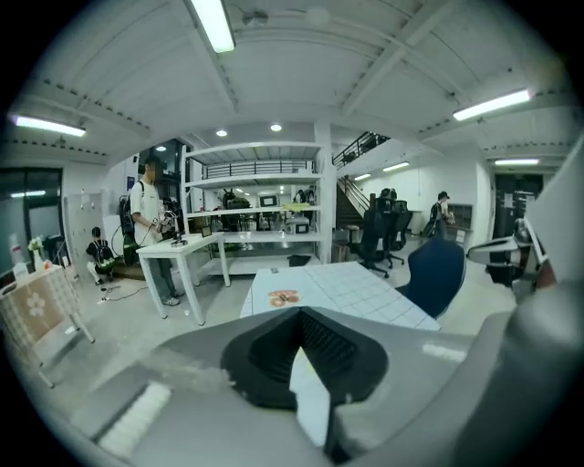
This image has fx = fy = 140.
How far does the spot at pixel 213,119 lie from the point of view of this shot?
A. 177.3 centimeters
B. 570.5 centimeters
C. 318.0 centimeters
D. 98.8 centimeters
A
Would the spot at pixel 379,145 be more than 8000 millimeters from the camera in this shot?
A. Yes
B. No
B
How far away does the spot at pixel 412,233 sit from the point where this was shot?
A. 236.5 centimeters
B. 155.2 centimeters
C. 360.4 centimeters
C
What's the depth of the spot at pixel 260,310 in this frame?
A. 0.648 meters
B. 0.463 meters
B
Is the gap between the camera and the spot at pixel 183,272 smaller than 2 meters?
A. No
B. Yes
B
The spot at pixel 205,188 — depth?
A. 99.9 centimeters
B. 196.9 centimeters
B
